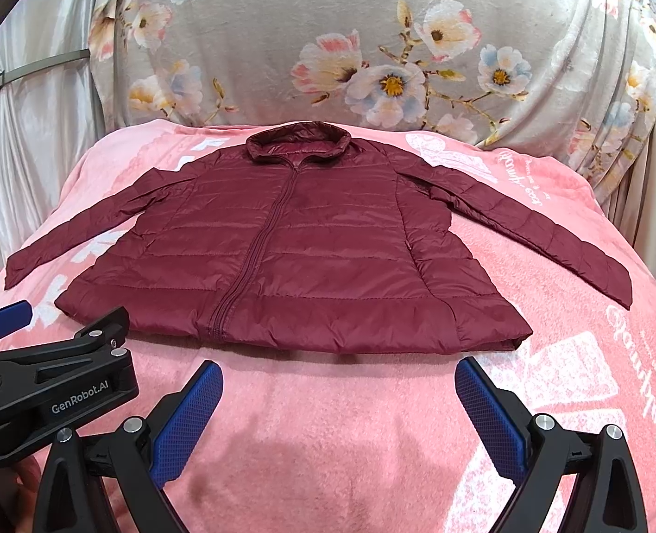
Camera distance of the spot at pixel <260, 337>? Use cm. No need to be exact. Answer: 22 centimetres
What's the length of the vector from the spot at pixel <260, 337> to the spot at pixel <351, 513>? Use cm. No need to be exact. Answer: 15 centimetres
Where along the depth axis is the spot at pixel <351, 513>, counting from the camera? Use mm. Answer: 138 millimetres
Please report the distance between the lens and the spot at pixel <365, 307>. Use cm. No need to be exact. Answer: 24 centimetres
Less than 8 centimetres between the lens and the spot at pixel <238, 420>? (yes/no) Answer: No
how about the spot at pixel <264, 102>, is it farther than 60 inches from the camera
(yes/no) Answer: No
